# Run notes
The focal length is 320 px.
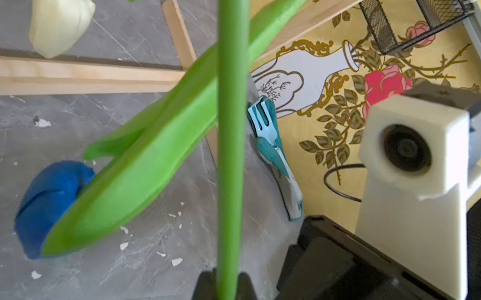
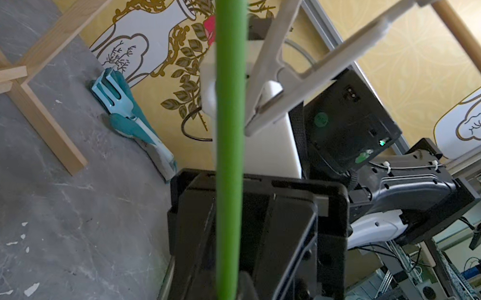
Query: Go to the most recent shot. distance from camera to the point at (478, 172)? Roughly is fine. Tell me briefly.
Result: Around 73 cm.
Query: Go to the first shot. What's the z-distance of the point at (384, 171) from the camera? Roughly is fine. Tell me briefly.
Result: Approximately 14 cm.
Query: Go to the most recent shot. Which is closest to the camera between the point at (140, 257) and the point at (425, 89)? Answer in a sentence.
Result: The point at (140, 257) is the nearer one.
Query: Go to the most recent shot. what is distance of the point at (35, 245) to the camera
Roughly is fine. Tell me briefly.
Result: 33 cm.
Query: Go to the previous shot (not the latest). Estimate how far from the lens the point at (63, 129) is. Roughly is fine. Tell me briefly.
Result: 28 cm or so.
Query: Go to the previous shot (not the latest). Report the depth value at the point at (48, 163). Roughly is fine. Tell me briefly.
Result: Around 26 cm.
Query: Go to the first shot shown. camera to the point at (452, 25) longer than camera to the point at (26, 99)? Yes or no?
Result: yes
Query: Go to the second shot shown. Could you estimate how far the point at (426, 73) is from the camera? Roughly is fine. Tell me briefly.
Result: Depth: 68 cm.
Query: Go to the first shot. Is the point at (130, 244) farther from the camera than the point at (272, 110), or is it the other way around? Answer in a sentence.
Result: The point at (272, 110) is the more distant one.
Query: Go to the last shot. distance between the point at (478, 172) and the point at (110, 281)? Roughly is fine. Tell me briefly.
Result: About 74 cm apart.
